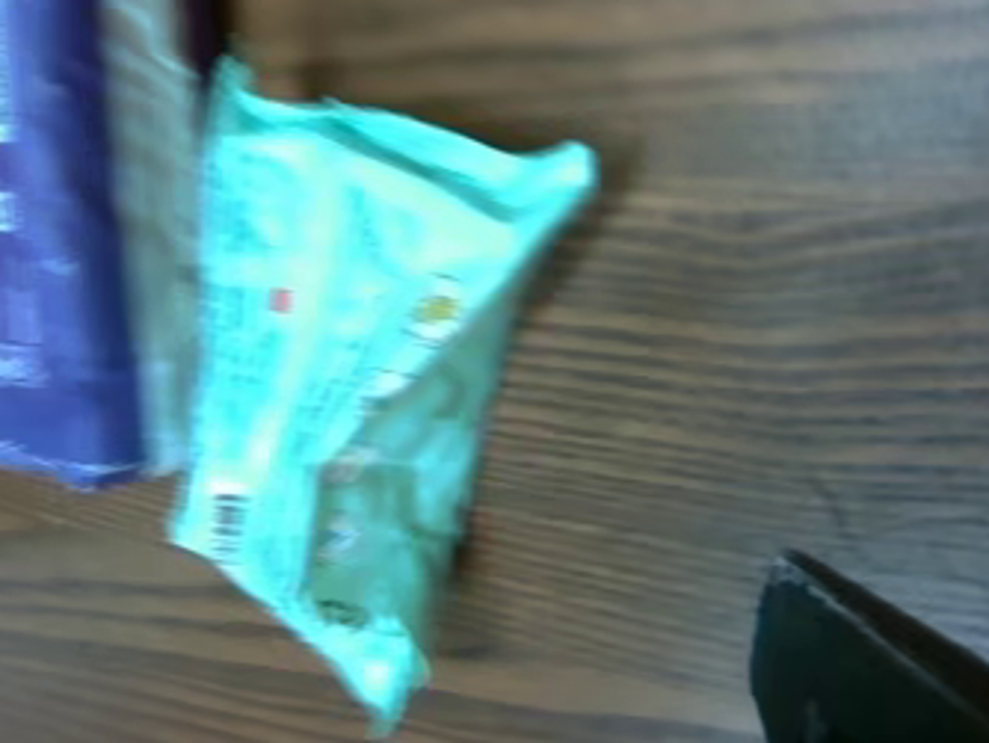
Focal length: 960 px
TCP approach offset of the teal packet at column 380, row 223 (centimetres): 8.6
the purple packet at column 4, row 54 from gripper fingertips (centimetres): 14.0
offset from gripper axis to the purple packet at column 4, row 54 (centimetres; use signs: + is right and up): (-7.0, 2.8)
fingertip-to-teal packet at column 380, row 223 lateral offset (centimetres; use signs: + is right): 0.4
